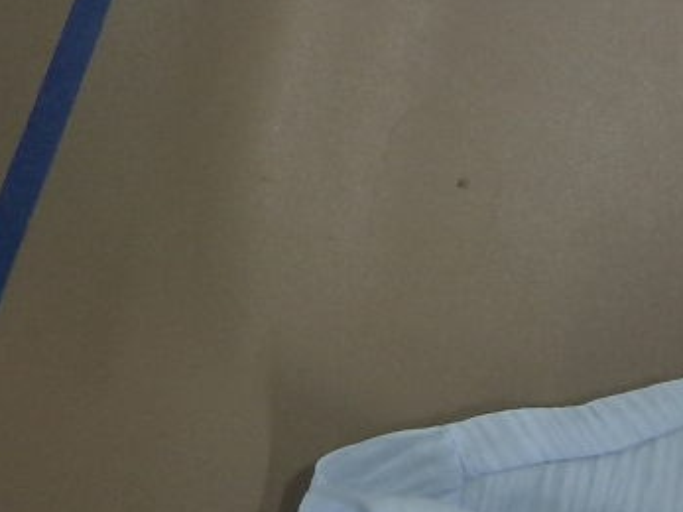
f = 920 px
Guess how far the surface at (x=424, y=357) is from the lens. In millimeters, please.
Estimated at 263 mm.

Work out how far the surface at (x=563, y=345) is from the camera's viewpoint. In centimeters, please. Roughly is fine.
It's about 28 cm away.

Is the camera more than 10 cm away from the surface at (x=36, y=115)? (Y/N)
Y.

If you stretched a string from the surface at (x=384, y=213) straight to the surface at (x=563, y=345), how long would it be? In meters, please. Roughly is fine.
My estimate is 0.07 m.

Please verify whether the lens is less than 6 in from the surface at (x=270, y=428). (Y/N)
N.

